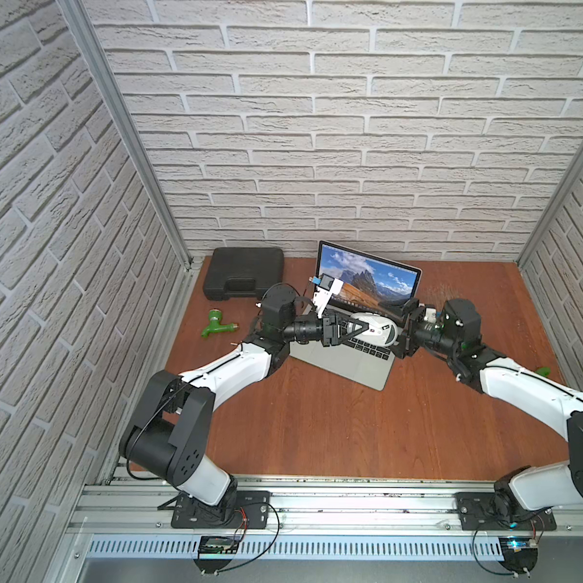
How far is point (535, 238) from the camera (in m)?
1.16
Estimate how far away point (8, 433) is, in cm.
59.1
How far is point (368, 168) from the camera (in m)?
1.00
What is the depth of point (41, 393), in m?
0.66
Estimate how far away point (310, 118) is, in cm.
88.9
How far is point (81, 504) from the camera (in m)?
0.77
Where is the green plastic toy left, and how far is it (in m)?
(215, 325), 1.043 m
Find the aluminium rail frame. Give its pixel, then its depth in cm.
(353, 519), 75.2 cm
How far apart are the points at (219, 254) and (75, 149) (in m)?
0.50
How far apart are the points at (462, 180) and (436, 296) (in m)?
0.36
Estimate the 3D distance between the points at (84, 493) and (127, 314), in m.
0.42
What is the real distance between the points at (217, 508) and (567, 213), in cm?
116.6
